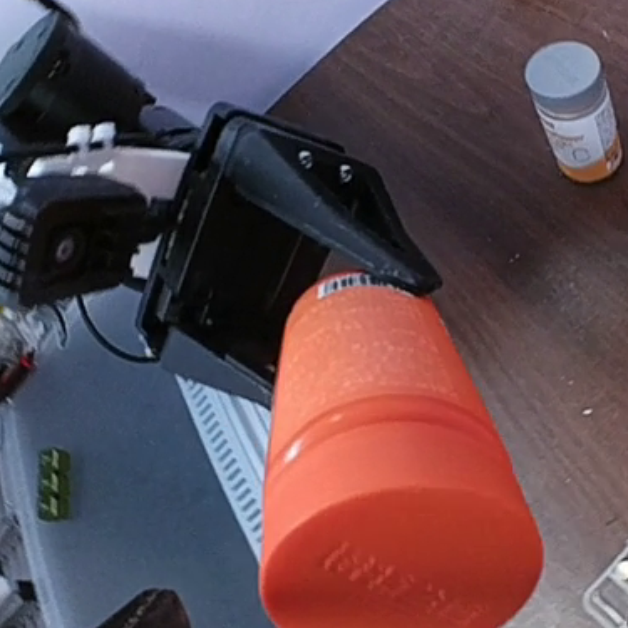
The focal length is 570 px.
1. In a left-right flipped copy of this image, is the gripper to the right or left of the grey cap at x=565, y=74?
Right
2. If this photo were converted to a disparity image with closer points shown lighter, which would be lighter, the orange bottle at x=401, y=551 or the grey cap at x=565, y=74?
The orange bottle
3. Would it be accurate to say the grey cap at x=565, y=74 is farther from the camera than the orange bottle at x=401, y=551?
Yes
